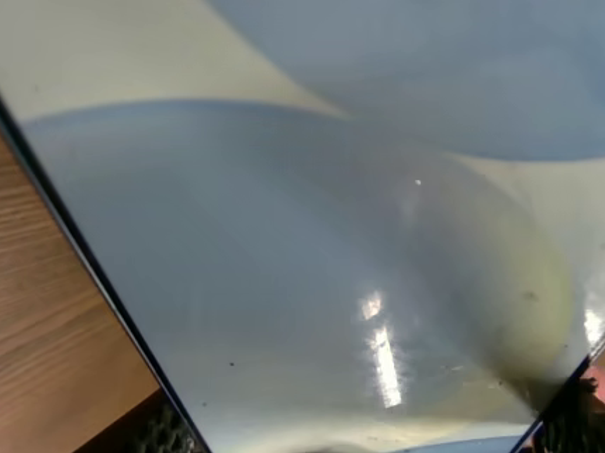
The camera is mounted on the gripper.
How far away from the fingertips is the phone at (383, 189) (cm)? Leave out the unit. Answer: 5.4
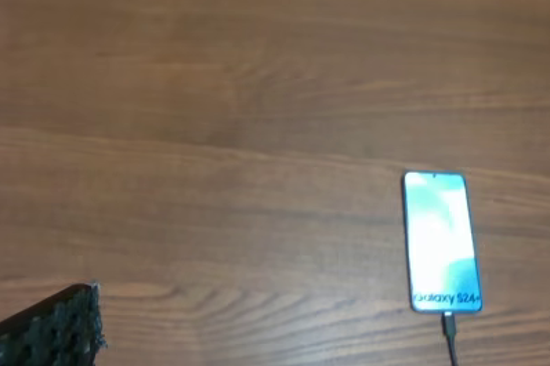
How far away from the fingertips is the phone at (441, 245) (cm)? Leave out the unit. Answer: 42.8
